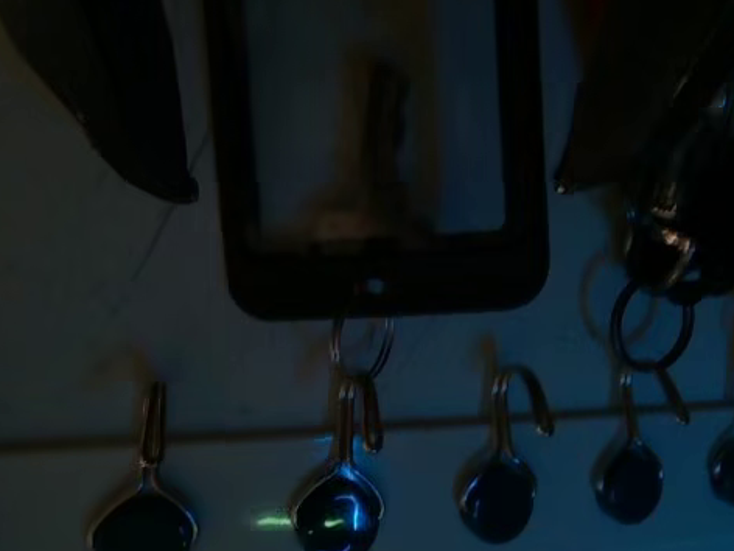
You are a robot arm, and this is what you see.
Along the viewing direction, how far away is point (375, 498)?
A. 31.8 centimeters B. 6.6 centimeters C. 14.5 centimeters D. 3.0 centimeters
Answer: C.
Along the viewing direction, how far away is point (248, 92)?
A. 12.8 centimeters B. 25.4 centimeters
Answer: A.
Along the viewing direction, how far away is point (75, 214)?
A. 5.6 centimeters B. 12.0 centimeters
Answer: B.
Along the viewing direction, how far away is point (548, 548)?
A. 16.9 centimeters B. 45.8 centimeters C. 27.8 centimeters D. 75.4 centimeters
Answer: A.
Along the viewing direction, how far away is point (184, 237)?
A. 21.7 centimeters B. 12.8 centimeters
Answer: B.
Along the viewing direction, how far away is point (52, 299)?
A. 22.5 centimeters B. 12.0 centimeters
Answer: B.
